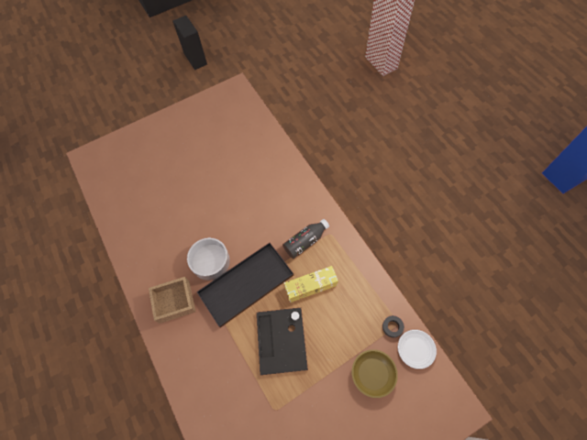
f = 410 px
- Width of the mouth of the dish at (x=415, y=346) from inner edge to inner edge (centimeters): 9.6 cm
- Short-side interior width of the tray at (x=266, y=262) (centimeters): 11.9 cm
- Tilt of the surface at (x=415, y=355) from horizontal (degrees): 0 deg
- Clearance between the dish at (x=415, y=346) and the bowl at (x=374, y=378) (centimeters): 2.8 cm
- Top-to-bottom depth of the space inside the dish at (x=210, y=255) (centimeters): 4.3 cm
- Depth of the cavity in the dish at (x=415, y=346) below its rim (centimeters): 1.4 cm
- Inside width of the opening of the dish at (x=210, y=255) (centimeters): 11.0 cm
